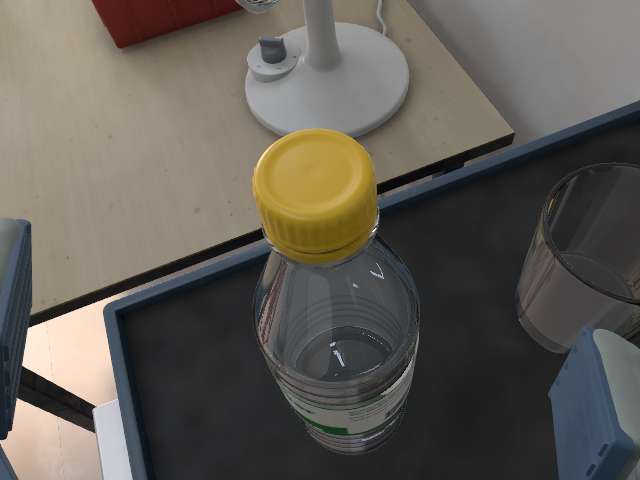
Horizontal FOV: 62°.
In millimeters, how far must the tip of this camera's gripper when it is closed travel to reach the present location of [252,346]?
222

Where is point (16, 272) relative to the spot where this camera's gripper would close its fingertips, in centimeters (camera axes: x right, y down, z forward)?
(-5.4, -1.2, -2.9)

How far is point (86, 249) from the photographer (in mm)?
585

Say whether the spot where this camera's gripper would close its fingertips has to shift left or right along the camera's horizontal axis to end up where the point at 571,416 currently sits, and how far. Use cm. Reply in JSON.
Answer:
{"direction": "right", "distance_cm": 5.6}

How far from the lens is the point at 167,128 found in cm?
67.1

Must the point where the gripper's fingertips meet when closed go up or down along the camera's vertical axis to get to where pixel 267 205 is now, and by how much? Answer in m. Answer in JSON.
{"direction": "up", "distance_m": 0.026}

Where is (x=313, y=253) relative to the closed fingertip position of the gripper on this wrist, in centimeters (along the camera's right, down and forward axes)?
(0.0, -1.4, 0.9)

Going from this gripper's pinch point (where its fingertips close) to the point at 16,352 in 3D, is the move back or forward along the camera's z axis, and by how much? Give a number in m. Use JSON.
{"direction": "back", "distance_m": 0.030}

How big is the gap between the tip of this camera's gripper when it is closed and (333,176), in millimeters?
34

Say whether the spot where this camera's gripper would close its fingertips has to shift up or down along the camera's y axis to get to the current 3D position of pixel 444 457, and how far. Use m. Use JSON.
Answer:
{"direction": "down", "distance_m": 0.103}

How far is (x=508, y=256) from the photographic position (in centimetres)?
35.4

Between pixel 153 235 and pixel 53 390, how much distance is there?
38.8 centimetres

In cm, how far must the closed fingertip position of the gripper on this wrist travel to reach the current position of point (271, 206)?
2.8

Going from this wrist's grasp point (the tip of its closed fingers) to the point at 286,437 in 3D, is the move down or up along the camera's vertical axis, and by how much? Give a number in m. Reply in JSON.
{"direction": "down", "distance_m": 0.097}

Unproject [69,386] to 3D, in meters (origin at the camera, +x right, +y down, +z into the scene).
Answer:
(-0.639, 0.374, 1.347)

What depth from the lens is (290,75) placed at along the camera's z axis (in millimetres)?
653

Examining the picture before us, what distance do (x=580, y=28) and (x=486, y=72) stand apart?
0.197 meters

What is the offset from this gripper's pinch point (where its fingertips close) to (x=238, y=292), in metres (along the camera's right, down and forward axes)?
(-0.054, 0.018, 0.233)

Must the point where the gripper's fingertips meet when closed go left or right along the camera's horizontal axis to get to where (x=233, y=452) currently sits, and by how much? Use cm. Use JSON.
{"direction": "left", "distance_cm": 4.8}

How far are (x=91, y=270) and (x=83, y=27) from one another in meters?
0.436
